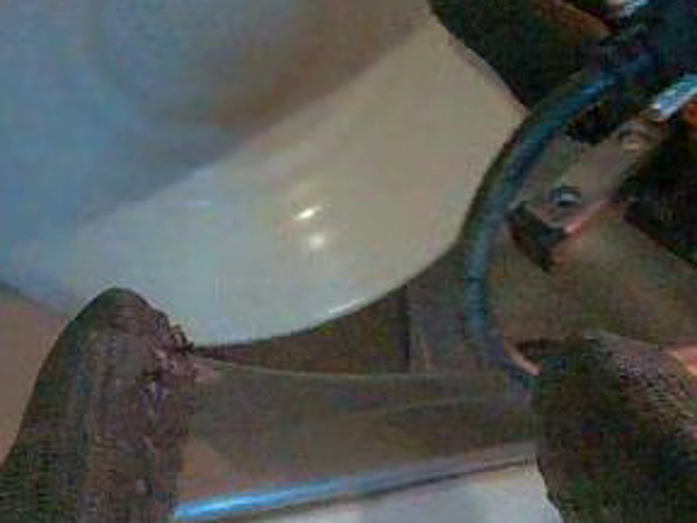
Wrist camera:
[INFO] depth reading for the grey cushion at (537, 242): No grey cushion visible.
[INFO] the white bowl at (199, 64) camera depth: 10.7in.
